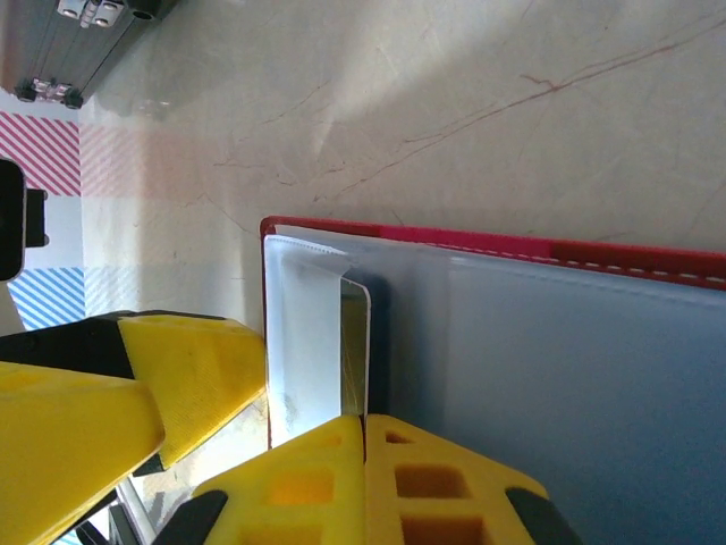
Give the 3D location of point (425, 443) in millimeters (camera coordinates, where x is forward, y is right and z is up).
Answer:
(77, 12, -29)

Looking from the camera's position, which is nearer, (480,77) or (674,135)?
(674,135)

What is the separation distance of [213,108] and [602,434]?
0.19m

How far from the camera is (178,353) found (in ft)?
0.51

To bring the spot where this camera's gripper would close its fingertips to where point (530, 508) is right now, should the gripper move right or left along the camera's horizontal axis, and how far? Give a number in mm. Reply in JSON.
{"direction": "right", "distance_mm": 21}

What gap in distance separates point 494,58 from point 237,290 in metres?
0.13

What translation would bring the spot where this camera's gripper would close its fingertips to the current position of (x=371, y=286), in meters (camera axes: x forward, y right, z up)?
(0.019, 0.002, 0.032)

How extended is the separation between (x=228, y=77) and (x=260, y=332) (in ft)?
0.34

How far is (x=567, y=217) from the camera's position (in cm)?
7.8

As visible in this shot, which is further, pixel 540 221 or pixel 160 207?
pixel 160 207

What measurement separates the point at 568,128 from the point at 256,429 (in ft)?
0.50

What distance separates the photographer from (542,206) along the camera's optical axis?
0.268ft

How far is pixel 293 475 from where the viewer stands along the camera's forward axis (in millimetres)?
71

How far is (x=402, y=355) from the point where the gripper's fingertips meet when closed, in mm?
22

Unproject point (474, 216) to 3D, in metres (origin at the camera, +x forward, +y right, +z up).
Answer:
(0.093, 0.024, 0.012)

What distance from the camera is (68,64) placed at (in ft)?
0.96

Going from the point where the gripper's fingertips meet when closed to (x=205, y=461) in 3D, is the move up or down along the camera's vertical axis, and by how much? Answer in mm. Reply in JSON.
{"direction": "down", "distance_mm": 60}

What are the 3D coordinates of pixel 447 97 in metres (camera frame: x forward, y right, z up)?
(0.097, 0.020, 0.039)

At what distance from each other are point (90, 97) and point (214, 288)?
29.0 cm

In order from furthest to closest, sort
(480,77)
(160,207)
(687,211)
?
1. (160,207)
2. (480,77)
3. (687,211)

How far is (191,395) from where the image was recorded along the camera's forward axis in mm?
154

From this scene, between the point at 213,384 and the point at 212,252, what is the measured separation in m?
0.07

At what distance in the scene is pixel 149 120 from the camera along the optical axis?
27.0cm

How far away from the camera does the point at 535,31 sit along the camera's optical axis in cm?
8.1

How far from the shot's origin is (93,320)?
165 millimetres

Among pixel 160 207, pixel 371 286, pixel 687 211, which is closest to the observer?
pixel 687 211

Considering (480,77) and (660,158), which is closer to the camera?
(660,158)
